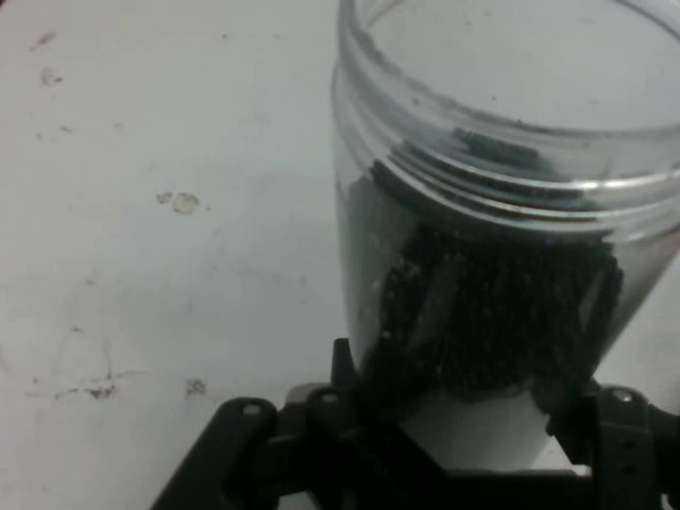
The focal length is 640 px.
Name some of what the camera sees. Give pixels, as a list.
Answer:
- jar (499, 266)

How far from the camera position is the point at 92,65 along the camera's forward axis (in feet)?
1.220

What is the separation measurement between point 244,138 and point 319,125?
1.58 inches

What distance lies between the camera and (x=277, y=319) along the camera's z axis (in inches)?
10.79

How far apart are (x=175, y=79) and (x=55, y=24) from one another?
0.303ft

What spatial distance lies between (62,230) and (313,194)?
12.0cm

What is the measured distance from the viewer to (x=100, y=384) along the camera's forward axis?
0.847ft

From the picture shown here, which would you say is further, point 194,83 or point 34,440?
point 194,83

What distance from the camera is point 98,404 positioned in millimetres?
253

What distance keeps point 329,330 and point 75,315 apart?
4.30 inches

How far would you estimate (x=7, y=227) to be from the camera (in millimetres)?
307

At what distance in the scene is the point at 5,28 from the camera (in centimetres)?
39.1

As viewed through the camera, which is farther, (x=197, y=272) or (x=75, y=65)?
(x=75, y=65)

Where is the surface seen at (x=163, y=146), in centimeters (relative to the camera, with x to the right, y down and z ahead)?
(-9.2, -5.7, 33.6)

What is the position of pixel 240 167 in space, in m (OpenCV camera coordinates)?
(-0.051, -0.044, 0.327)

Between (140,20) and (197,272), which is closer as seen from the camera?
(197,272)

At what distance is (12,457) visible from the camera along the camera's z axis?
241 mm

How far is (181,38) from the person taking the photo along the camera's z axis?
37.9 centimetres
